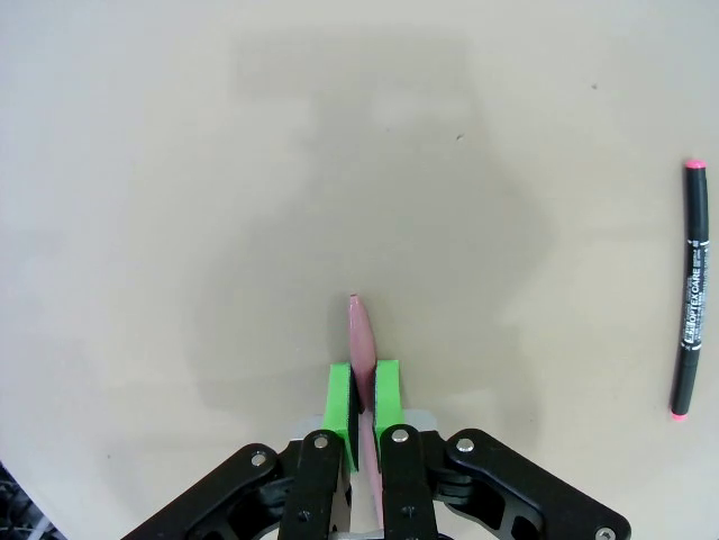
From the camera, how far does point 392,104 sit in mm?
125

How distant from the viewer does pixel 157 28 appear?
0.378 ft

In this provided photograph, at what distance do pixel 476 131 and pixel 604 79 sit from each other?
0.06m

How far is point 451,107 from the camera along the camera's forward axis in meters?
0.12

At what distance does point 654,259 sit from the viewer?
14.1 cm

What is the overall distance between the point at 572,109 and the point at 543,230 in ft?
0.15

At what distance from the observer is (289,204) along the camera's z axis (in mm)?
137

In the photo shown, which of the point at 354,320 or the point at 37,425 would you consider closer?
the point at 354,320

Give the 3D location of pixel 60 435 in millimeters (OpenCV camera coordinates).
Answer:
(-179, 94, 181)

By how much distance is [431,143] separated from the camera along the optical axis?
0.424 feet

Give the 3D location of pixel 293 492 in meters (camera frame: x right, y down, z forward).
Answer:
(-0.016, 0.052, 0.088)

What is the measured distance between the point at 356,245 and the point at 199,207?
0.06 m

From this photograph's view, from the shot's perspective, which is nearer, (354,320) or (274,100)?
(274,100)

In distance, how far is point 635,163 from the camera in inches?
5.05

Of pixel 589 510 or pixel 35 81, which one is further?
pixel 35 81

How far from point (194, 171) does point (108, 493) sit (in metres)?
0.21

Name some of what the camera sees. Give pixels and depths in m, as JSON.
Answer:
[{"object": "pen", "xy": [360, 332], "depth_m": 0.147}]

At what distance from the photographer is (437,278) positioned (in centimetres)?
14.5
